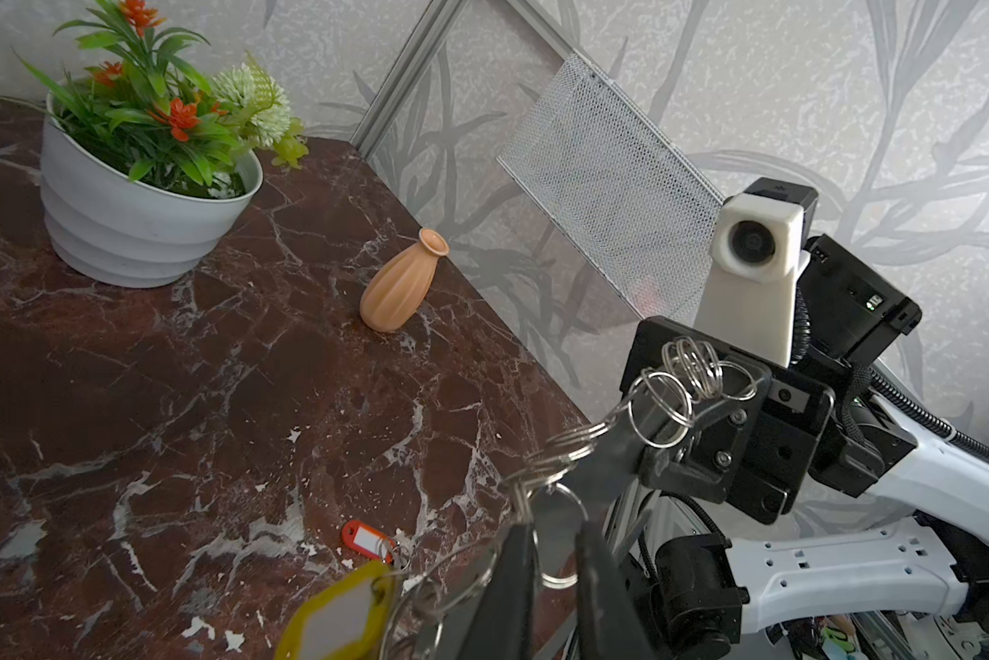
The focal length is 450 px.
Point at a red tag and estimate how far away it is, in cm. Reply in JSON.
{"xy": [368, 541], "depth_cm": 37.2}
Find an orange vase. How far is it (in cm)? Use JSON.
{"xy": [394, 292], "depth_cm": 50.8}
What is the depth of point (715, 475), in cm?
21.5
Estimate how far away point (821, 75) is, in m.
0.60
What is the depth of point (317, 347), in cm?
46.5
